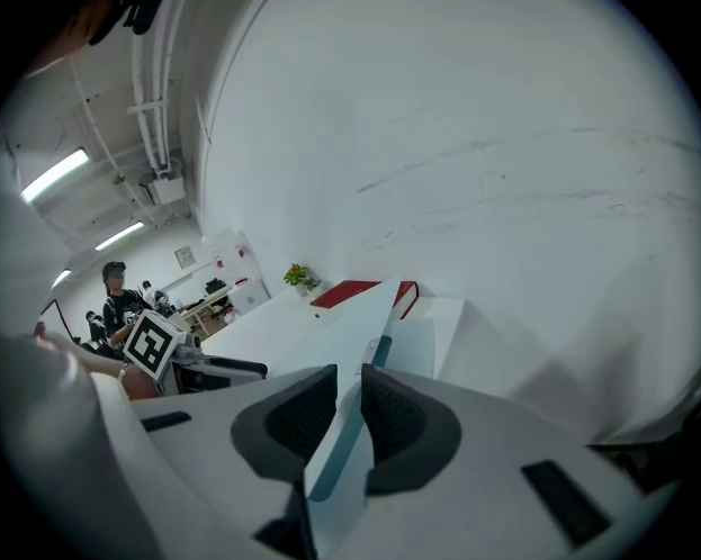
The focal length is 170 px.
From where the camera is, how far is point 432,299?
1.332ft

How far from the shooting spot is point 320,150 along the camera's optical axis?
42.6 centimetres

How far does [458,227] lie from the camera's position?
30.6 centimetres

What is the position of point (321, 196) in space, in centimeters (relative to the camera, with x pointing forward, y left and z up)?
(51.2, 9.5, 27.1)

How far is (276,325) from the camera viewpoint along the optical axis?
611mm

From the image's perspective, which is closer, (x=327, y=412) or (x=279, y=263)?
(x=327, y=412)

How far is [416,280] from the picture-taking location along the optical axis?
0.43m

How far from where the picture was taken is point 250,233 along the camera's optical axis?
3.550 feet

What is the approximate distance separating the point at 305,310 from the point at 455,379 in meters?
0.60

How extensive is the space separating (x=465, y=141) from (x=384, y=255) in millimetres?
326

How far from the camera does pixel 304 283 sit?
69.7 centimetres

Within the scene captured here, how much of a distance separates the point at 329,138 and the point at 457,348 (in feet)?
2.28

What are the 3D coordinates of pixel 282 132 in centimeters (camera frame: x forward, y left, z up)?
(47.2, 24.3, 53.3)

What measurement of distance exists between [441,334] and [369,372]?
264mm

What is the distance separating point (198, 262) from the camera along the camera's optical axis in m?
3.79

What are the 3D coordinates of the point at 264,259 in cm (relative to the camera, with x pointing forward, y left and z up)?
(108.9, 58.7, 14.3)

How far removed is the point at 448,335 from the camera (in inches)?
11.22

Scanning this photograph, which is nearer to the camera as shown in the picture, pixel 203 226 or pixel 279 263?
pixel 279 263

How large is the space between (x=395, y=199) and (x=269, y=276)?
108.2 centimetres

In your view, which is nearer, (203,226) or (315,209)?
(315,209)

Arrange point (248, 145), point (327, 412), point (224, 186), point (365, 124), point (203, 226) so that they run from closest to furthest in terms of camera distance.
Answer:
point (327, 412) → point (365, 124) → point (248, 145) → point (224, 186) → point (203, 226)

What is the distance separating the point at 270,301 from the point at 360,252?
0.61m

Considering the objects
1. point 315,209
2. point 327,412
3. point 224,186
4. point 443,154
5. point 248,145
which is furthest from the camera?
point 224,186
